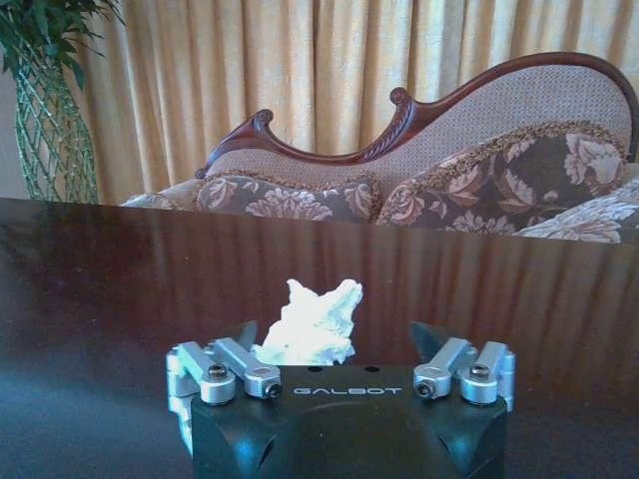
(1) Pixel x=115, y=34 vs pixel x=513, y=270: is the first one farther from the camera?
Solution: yes
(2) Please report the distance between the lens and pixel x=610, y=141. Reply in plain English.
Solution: Somewhere near 45.0 inches.
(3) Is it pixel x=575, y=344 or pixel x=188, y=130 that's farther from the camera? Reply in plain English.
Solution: Pixel x=188, y=130 is further away.
